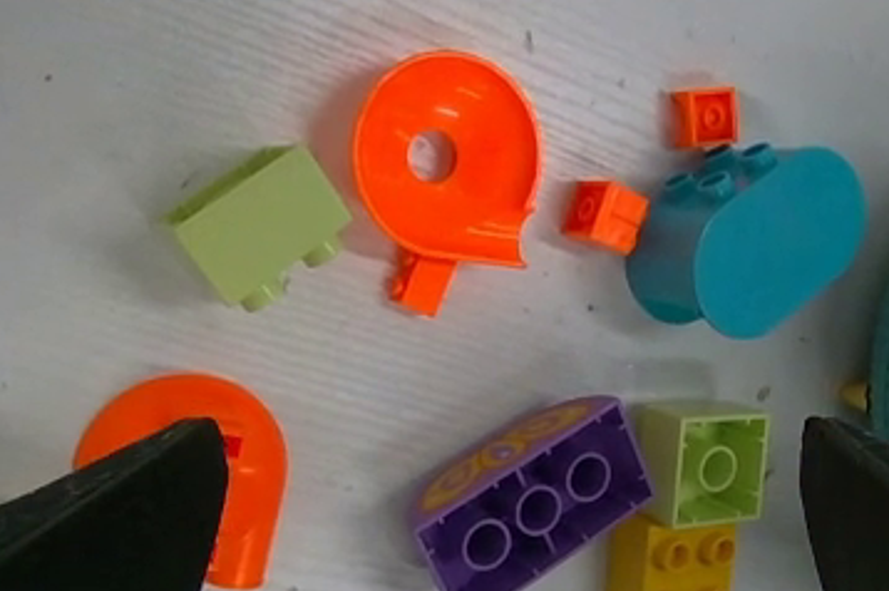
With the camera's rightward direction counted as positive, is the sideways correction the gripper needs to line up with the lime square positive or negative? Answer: Positive
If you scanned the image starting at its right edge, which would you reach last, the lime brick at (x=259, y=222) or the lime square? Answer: The lime brick
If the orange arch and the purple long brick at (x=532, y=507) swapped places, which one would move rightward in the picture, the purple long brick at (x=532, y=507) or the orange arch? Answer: The orange arch
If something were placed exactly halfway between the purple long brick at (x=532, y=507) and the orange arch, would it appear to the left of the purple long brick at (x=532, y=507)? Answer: Yes
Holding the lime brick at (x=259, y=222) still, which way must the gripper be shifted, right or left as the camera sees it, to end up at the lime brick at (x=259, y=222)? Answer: Left
